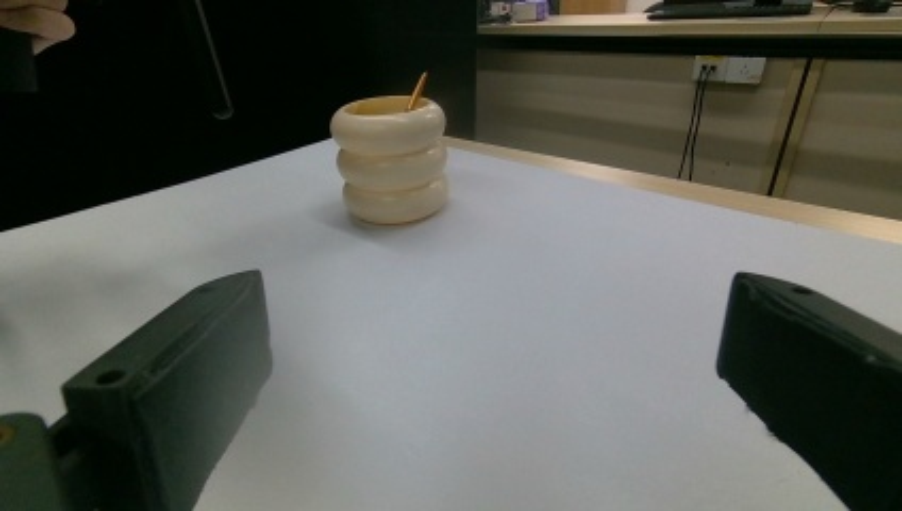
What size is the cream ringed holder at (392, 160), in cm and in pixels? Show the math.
Real span: about 9.6 cm
Edges: (337, 163), (445, 157)
Apparent span = sqrt((445 - 337)^2 + (163 - 157)^2) = 108 px
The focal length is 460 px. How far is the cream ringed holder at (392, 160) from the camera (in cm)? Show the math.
Depth = focal length * real span / apparent span = 460 * 9.6 / 108 = 40.9 cm
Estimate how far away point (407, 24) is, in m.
1.249
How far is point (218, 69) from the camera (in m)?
0.253
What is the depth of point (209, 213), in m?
0.474
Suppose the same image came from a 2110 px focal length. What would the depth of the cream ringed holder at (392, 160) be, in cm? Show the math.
Depth = focal length * real span / apparent span = 2110 * 9.6 / 108 = 187.6 cm
